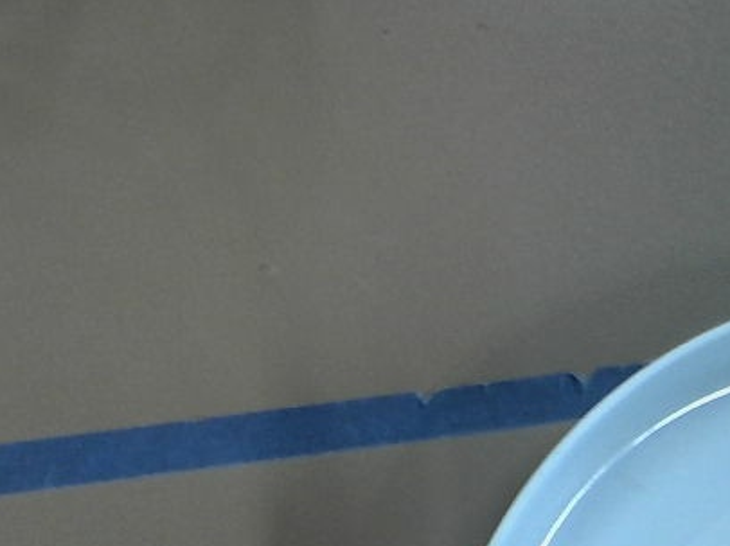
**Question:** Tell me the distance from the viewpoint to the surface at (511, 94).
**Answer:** 179 mm.

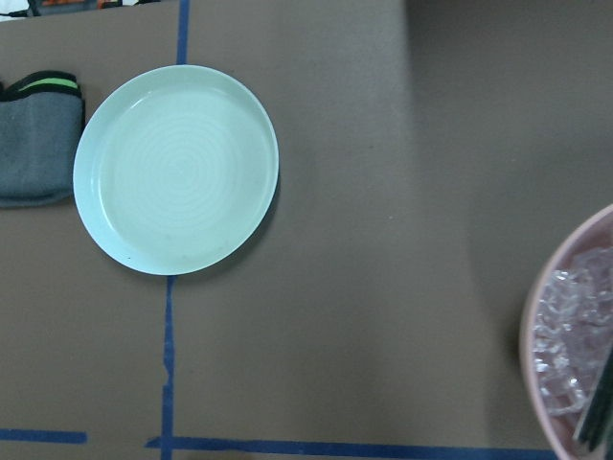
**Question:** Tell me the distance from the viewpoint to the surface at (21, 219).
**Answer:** 373 mm.

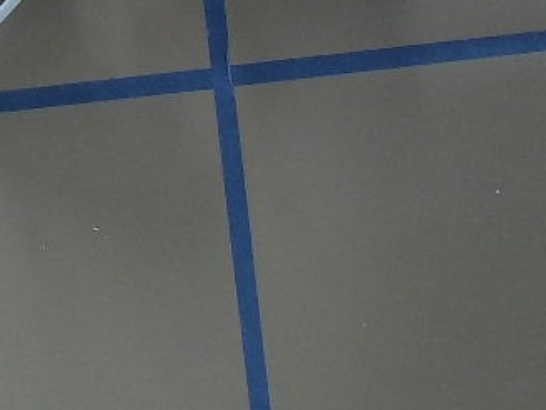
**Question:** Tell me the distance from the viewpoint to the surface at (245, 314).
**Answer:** 366 mm.

